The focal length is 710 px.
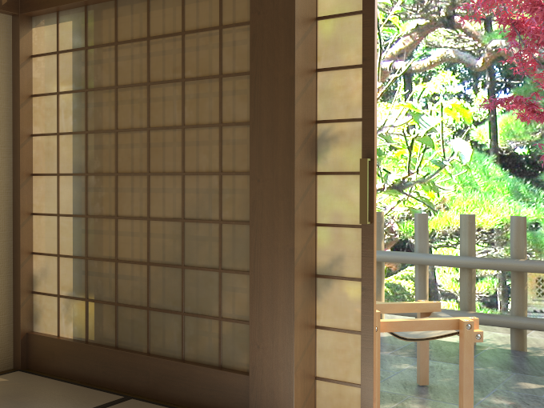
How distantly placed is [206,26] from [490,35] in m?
6.07

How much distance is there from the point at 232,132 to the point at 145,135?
612 millimetres

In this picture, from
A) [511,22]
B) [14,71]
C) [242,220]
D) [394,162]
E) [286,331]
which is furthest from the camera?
[394,162]

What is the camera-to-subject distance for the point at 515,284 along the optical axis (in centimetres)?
548

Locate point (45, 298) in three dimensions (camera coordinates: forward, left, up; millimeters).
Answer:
(4468, 1425, -590)

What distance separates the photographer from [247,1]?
3.53 metres

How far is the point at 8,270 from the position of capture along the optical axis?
4.47m

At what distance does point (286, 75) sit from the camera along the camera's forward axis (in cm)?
330

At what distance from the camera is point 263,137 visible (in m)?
3.38

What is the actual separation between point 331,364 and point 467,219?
2.64m

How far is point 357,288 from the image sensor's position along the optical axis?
3344mm

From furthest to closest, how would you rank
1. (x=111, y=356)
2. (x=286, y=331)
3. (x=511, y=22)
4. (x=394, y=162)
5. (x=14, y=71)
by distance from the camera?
(x=394, y=162) → (x=511, y=22) → (x=14, y=71) → (x=111, y=356) → (x=286, y=331)

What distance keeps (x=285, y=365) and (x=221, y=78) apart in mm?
1466

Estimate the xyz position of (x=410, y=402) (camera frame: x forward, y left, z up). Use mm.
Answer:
(4164, -811, -1161)

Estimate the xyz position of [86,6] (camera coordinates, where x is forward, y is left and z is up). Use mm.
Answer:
(4190, 1099, 1175)

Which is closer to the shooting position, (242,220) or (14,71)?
(242,220)

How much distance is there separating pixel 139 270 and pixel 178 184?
0.57 metres

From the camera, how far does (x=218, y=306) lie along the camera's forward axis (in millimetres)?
3681

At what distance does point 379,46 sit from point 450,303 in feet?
11.2

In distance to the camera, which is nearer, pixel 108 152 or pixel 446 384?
pixel 108 152

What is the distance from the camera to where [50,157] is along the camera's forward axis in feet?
14.5

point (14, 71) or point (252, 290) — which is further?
point (14, 71)

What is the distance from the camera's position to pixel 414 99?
9.07 metres
